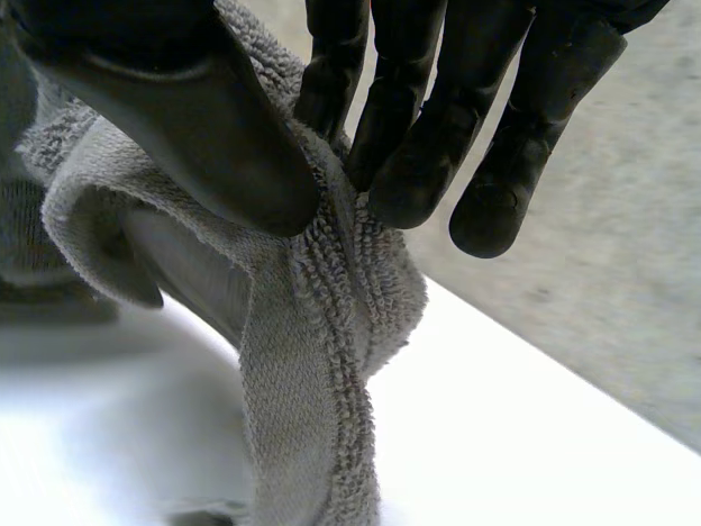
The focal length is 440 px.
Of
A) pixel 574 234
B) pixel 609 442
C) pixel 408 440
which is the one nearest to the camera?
pixel 408 440

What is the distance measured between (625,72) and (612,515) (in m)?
0.503

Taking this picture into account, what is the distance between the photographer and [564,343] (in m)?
0.633

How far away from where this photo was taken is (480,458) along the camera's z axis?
403mm

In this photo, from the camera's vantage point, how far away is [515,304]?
66.4 centimetres

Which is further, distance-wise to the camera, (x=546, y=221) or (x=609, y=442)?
(x=546, y=221)

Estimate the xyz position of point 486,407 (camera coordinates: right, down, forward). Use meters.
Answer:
(0.143, 0.152, 0.466)

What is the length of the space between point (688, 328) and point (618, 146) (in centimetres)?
24.5

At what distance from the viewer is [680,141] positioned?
0.533 metres

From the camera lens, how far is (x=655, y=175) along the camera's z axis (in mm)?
551

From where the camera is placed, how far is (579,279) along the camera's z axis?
0.613m

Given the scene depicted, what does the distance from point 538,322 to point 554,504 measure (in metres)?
0.305

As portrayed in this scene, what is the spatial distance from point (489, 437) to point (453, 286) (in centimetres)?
31.3

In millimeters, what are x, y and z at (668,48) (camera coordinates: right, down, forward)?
(381, -256, 527)

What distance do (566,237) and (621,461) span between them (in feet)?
0.933

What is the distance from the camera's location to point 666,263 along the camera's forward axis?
1.828 feet

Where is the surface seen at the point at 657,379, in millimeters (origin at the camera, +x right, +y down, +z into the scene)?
(402, 152, 579)

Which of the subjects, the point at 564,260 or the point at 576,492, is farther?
the point at 564,260

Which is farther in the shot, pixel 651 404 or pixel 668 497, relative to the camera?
pixel 651 404

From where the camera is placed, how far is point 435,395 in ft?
1.467

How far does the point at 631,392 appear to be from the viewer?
596 mm

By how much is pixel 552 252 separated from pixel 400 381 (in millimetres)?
327

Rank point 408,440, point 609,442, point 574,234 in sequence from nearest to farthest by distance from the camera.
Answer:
point 408,440 → point 609,442 → point 574,234
